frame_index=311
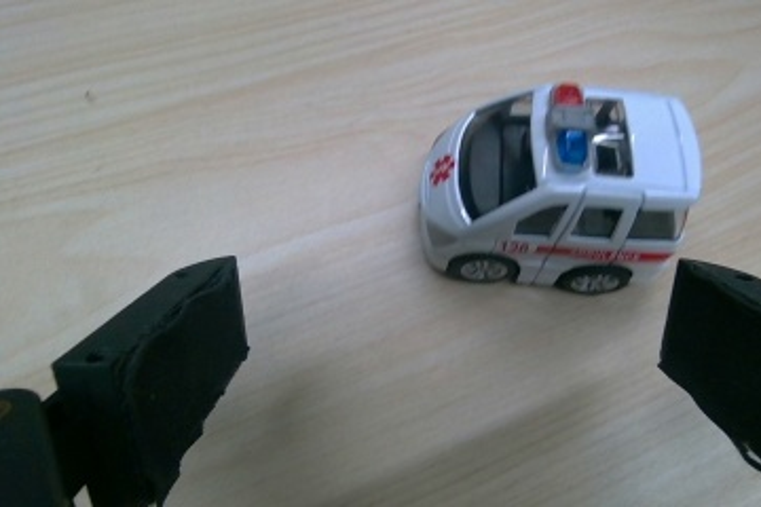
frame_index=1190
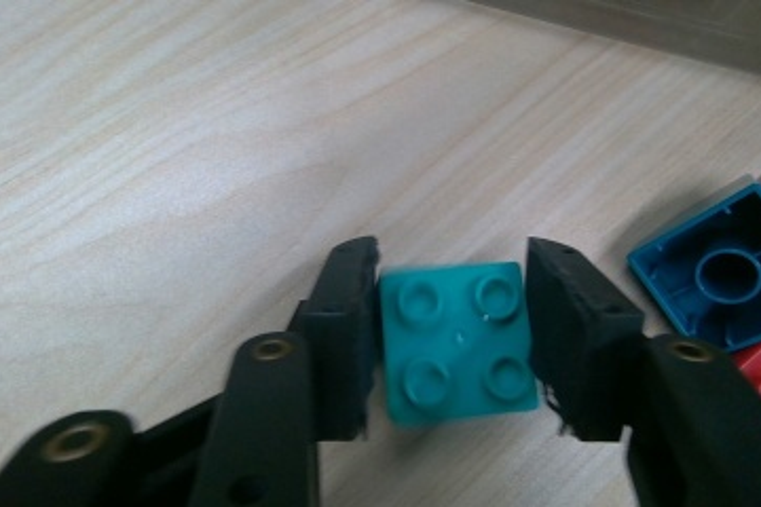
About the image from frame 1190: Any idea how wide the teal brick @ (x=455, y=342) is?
approximately 2.8 cm
